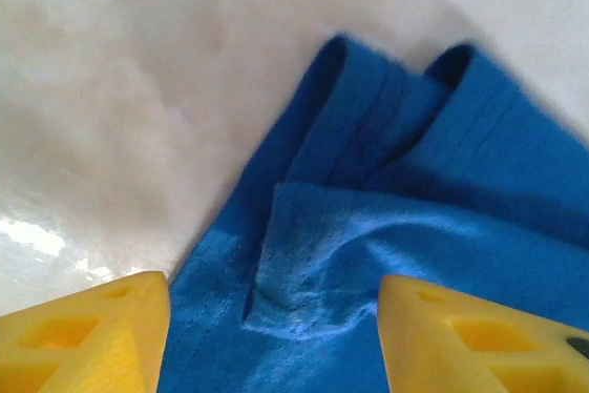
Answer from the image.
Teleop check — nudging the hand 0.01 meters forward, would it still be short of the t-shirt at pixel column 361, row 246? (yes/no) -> yes
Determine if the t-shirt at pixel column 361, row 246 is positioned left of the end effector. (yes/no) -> no
